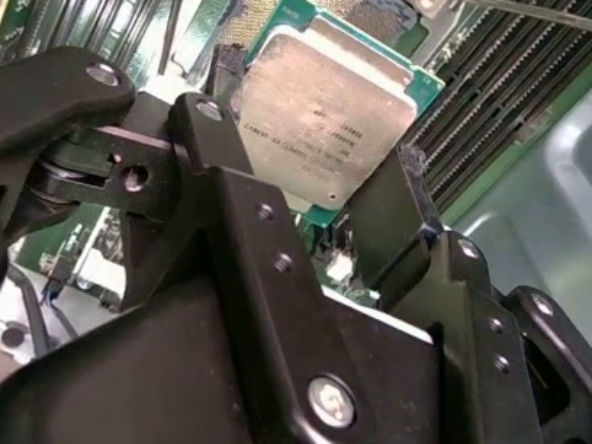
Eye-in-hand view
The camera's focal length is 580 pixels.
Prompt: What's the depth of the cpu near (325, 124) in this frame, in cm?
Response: approx. 14.5 centimetres

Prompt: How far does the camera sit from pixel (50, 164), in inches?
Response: approx. 3.9 inches

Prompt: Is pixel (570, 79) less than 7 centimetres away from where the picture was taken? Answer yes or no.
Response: no

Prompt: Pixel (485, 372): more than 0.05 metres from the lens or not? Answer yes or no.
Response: yes

